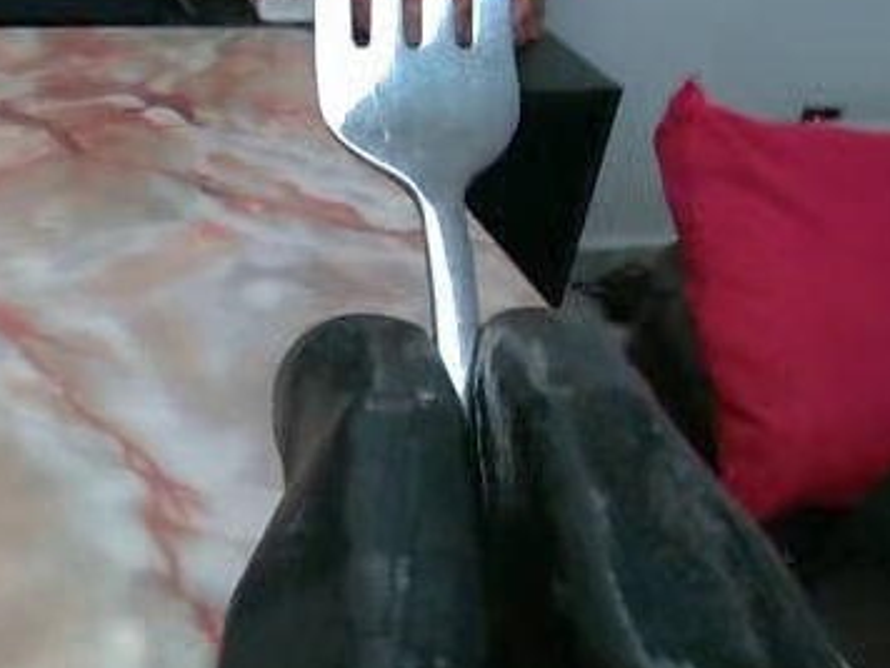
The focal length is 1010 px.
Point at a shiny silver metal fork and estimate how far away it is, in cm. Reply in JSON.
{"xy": [431, 111], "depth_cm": 11.9}
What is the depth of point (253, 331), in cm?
43.3
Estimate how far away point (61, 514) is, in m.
0.33
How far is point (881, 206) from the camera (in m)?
0.84
